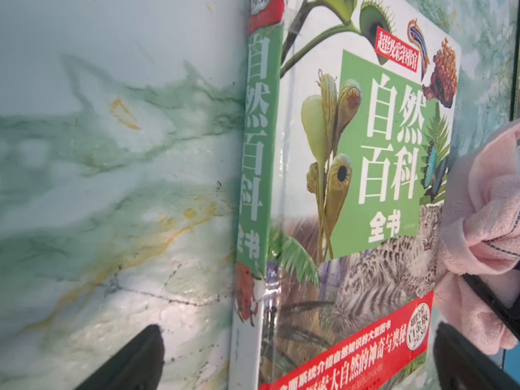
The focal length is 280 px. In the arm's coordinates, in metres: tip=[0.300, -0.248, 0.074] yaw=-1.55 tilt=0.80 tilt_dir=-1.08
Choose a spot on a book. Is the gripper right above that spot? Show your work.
Book: pixel (352, 66)
Where the gripper would land: (216, 280)
Offset right in the picture ≈ 0.066 m
Offset up in the picture ≈ 0.099 m
Picture right, in the arm's axes = (cos(yaw), sin(yaw)) = (cos(-1.55), sin(-1.55)) = (0.021, -1.000)
Picture up, in the arm's axes = (-sin(yaw), cos(yaw)) = (1.000, 0.021)
Move = offset right * picture right + offset up * picture up = 0.066 * (0.021, -1.000) + 0.099 * (1.000, 0.021) = (0.100, -0.064) m
New position = tip + move = (0.300, -0.248) + (0.100, -0.064) = (0.400, -0.312) m
Length of the move = sqrt(0.100^2 + (-0.064)^2) = 0.119 m
Lined up (within 0.02 m)? 0.119 >= 0.02, so no
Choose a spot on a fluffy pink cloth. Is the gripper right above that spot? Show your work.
Fluffy pink cloth: pixel (513, 216)
Where the gripper would land: (216, 280)
Offset right in the picture ≈ 0.213 m
Offset up in the picture ≈ 0.007 m
Picture right, in the arm's axes = (cos(yaw), sin(yaw)) = (cos(-1.55), sin(-1.55)) = (0.021, -1.000)
Picture up, in the arm's axes = (-sin(yaw), cos(yaw)) = (1.000, 0.021)
Move = offset right * picture right + offset up * picture up = 0.213 * (0.021, -1.000) + 0.007 * (1.000, 0.021) = (0.011, -0.213) m
New position = tip + move = (0.300, -0.248) + (0.011, -0.213) = (0.311, -0.461) m
Length of the move = sqrt(0.011^2 + (-0.213)^2) = 0.213 m
Lined up (within 0.02 m)? 0.213 >= 0.02, so no
